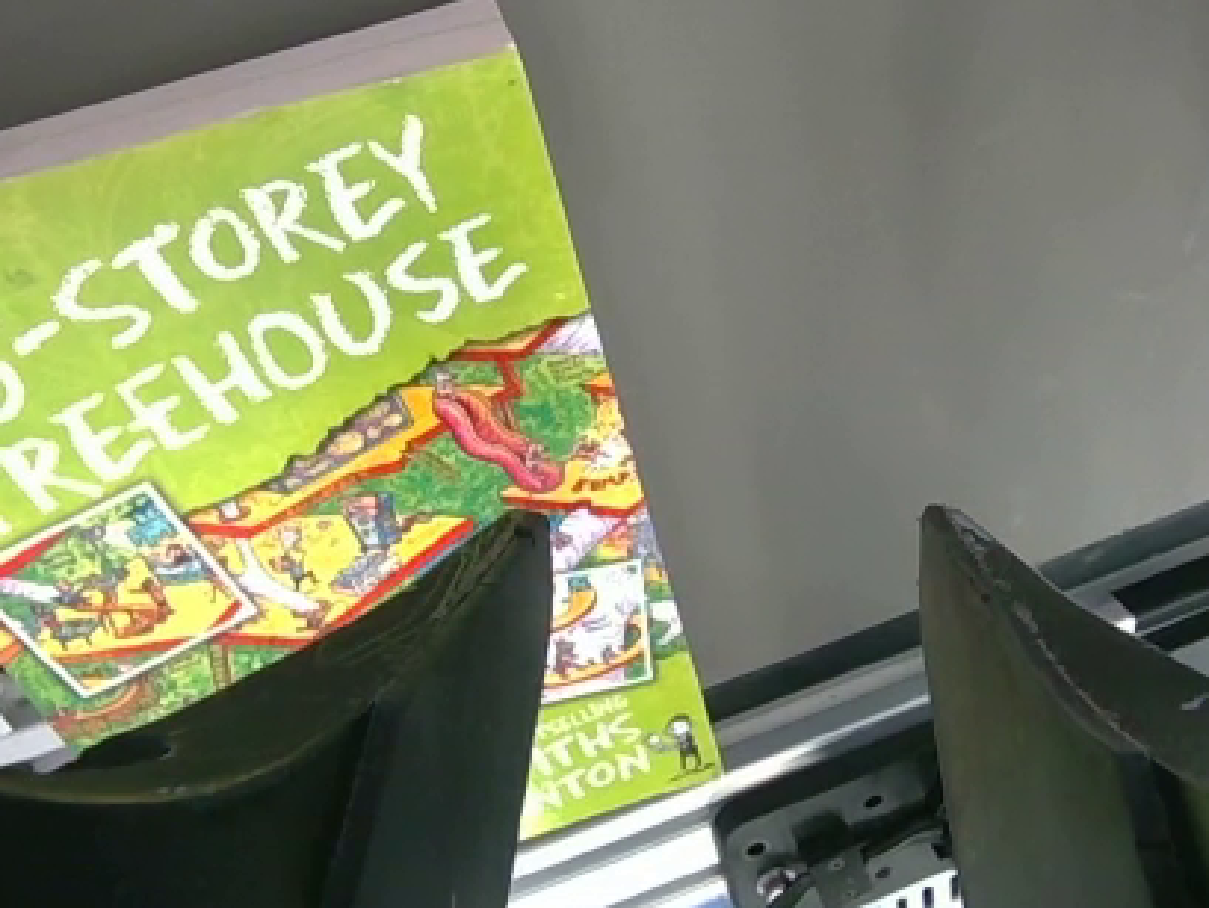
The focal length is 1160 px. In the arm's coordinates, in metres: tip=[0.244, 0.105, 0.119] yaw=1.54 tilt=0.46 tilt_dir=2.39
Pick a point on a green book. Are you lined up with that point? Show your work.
Green book: at (211, 424)
Where the gripper would land: (573, 230)
Error right in the picture: about -0.074 m
Error up in the picture: about -0.017 m
Picture right, in the arm's axes = (cos(yaw), sin(yaw)) = (cos(1.54), sin(1.54)) = (0.031, 1.000)
Picture up, in the arm's axes = (-sin(yaw), cos(yaw)) = (-1.000, 0.031)
Move = error right * picture right + error up * picture up = -0.074 * (0.031, 1.000) + (-0.017) * (-1.000, 0.031) = (0.015, -0.075) m
Target = tip + move = (0.244, 0.105) + (0.015, -0.075) = (0.259, 0.030) m
Length of the move = sqrt(0.015^2 + (-0.075)^2) = 0.076 m
Lined up (within 0.02 m)? 0.076 >= 0.02, so no
